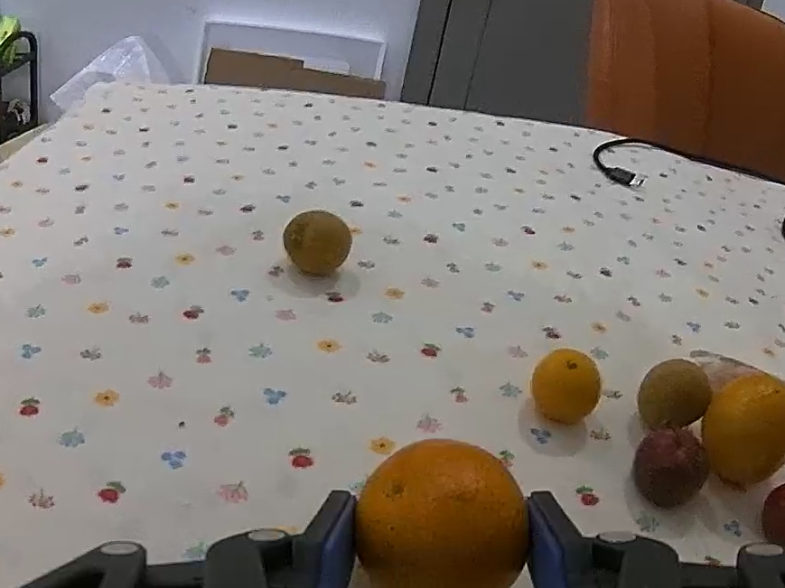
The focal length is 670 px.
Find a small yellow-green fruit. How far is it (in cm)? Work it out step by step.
Pixel: (318, 239)
Endpoints: (293, 217), (340, 264)
Size in the image = √((340 − 293)² + (264 − 217)²) = 66 px
Physical size ≈ 2.7 cm
Depth = focal length × physical size / size in the image = 670 × 2.7 / 66 = 27.4 cm
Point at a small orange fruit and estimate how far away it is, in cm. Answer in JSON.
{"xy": [439, 512], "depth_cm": 12.8}
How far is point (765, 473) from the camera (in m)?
0.210
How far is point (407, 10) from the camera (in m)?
1.496
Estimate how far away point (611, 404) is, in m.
0.245
